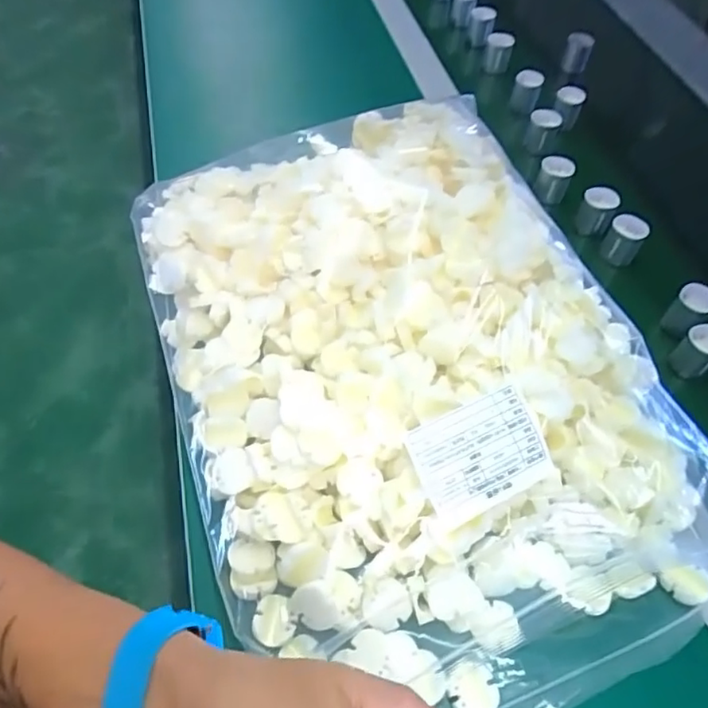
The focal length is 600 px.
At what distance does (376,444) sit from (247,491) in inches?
3.31

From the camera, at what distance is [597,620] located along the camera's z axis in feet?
1.164

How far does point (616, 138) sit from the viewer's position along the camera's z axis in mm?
1632

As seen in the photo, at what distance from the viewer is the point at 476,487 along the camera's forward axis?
1.128 feet

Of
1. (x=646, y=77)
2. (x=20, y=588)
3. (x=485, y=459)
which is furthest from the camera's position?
(x=646, y=77)

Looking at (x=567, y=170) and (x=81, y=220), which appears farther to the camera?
(x=81, y=220)

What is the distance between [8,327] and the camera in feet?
4.985

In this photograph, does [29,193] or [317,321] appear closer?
[317,321]

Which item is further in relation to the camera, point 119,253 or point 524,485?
point 119,253

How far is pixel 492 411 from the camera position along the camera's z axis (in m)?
0.355

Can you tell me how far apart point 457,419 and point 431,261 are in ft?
0.389

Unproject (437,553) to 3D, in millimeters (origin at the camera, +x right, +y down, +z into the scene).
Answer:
(47, 112, 339)

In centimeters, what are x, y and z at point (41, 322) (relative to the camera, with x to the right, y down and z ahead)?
(-79.7, -8.0, 154.0)

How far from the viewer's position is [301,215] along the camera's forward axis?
438 millimetres

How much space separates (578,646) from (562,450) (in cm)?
11.2

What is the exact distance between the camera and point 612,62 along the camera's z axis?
1.499 metres

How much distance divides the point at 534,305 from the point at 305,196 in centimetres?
18.2

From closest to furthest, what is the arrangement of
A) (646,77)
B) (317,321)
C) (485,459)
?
(485,459)
(317,321)
(646,77)

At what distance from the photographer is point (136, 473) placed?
3.979 feet

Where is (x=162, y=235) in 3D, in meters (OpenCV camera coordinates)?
(-0.151, -0.093, 0.476)

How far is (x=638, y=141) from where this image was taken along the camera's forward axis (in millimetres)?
1610

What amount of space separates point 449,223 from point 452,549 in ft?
0.703

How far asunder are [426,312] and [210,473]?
173 millimetres
